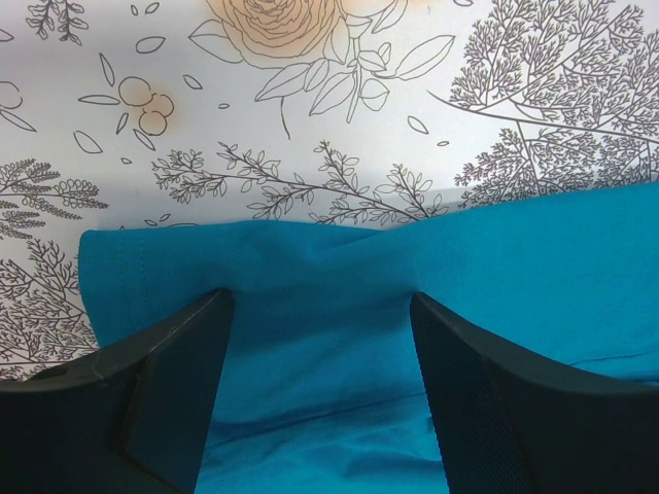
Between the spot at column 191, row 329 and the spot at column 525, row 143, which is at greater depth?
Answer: The spot at column 525, row 143
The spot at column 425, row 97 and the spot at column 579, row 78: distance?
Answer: 52 mm
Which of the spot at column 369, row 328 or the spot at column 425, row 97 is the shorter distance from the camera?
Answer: The spot at column 425, row 97
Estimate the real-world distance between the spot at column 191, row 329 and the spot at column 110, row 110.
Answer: 72 mm
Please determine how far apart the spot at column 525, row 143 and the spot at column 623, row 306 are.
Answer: 89 mm
